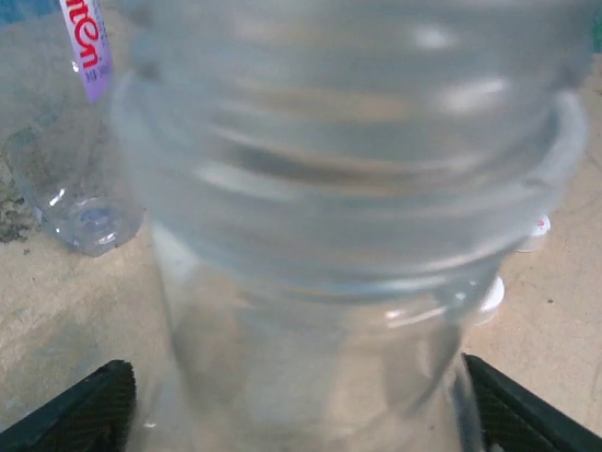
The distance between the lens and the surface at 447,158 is 29.3 centimeters.
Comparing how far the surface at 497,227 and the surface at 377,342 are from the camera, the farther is the surface at 497,227.
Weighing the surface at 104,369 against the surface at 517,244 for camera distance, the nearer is the surface at 104,369.
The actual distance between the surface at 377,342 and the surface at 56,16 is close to 17.9 centimeters.
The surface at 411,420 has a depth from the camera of 16.6 centimeters.
